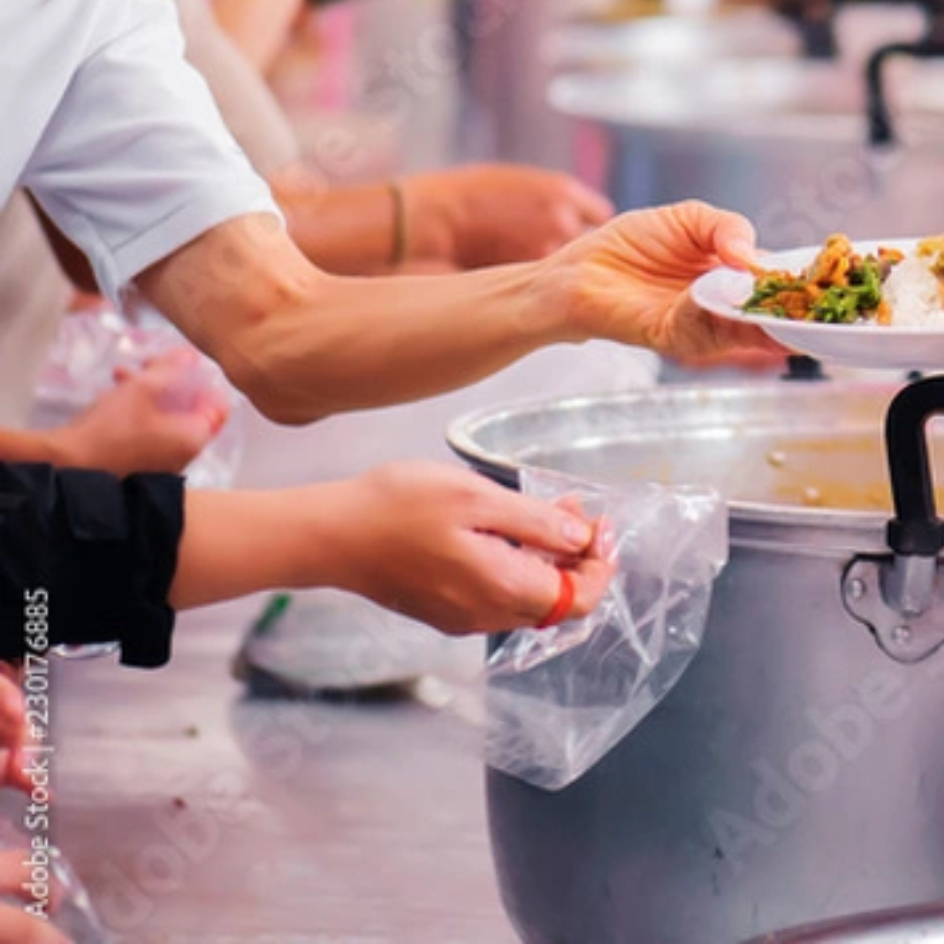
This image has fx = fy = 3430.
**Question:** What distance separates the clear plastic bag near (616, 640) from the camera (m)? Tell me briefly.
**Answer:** Close to 1.6 meters.

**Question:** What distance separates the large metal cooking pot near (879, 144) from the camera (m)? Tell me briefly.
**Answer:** Close to 2.6 meters.

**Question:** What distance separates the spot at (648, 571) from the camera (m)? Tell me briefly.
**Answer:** Close to 1.6 meters.

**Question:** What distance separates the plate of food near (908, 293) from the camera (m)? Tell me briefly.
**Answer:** Close to 1.6 meters.

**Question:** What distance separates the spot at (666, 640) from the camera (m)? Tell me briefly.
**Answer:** Close to 1.6 meters.

